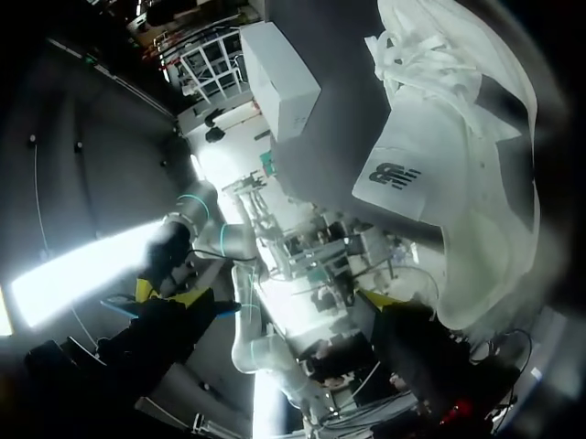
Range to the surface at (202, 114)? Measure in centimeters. Roughly 417.3 cm.
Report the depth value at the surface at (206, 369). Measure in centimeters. It's roughly 207.4 cm from the lens.
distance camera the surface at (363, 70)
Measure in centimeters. Looks like 20.6 cm.
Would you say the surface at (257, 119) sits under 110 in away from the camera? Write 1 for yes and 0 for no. 0
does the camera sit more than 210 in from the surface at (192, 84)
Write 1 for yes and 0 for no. 0
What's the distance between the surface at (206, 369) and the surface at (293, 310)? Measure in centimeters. I get 251.8 cm.
